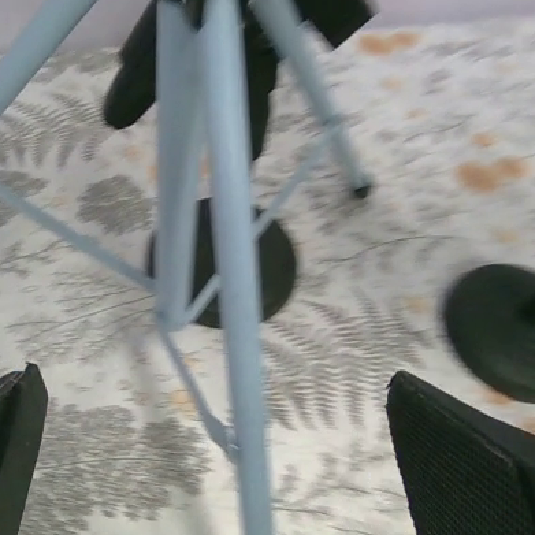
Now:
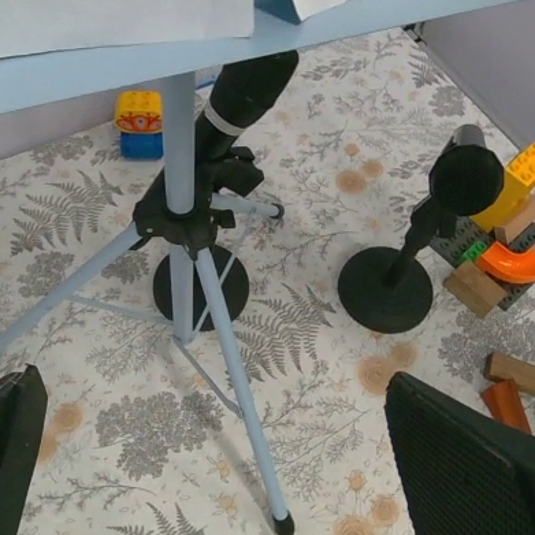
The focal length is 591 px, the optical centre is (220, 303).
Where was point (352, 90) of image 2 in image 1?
[490, 76]
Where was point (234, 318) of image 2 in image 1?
[265, 316]
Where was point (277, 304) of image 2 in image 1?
[337, 314]
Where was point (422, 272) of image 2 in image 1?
out of view
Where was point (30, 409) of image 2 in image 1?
on the gripper
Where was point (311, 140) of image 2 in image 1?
[426, 117]
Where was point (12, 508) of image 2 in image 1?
on the gripper
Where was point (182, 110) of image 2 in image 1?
out of view
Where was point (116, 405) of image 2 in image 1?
hidden
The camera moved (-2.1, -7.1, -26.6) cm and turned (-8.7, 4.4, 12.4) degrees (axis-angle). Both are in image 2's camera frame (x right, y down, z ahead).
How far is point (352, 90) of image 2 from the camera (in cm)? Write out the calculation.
In image 1: (490, 76)
Lens distortion: small
Without the rotation = (490, 76) rotated by (8.7, -4.4, -12.4) degrees = (389, -77)
Disparity in y = -77 - 90 = -167 px
Pixels from centre = -77 - 303 = -380 px
Depth = (focal length × move down - pixels from centre × move ahead) / disparity = (591 × (-7.1) - (-380) × (-26.6)) / (-167) = (-4196.1 - 10108) / (-167) = -14304.1 / (-167) = 85.7 cm
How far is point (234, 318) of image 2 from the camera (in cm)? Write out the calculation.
In image 1: (265, 316)
Lens distortion: small
Without the rotation = (265, 316) rotated by (8.7, -4.4, -12.4) degrees = (212, 221)
Disparity in y = 221 - 318 = -97 px
Pixels from centre = 221 - 303 = -82 px
Depth = (focal length × move down - pixels from centre × move ahead) / disparity = (591 × (-7.1) - (-82) × (-26.6)) / (-97) = (-4196.1 - 2181.2) / (-97) = -6377.3 / (-97) = 65.7 cm
